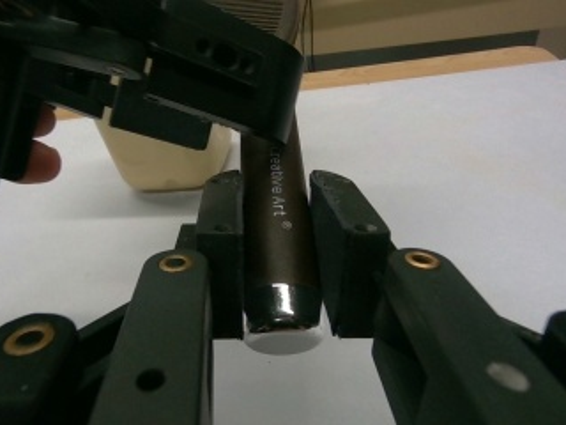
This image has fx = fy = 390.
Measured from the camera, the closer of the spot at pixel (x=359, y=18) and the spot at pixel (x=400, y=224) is the spot at pixel (x=400, y=224).
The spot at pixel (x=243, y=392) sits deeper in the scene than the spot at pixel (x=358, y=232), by 9 cm.
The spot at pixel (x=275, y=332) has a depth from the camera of 8 cm.
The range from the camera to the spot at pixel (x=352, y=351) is 18 cm.
